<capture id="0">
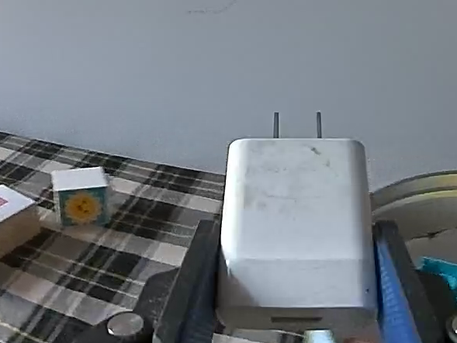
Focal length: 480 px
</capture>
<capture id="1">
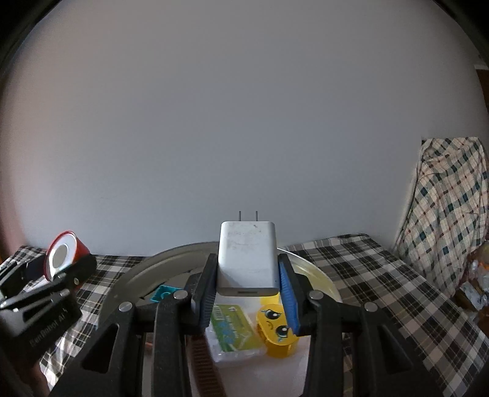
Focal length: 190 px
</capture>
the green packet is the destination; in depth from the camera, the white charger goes farther
